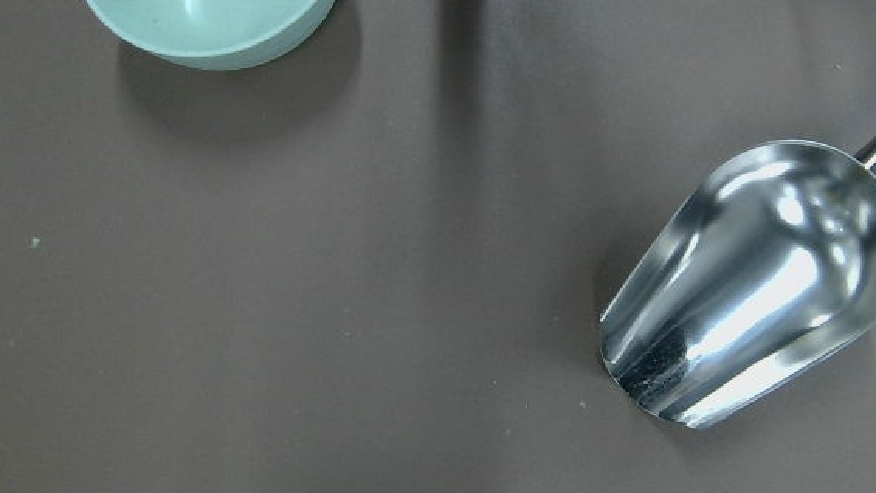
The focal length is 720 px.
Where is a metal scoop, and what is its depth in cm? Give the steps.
Location: (780, 261)
Edge pixels: (764, 144), (872, 323)
Size in the image = sqrt((872 - 764)^2 + (323 - 144)^2) = 209 px
Actual size ≈ 9.3 cm
Depth = focal length * actual size / size in the image = 720 * 9.3 / 209 = 32.0 cm
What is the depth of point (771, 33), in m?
0.393
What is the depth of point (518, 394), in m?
0.352
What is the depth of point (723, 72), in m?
0.388
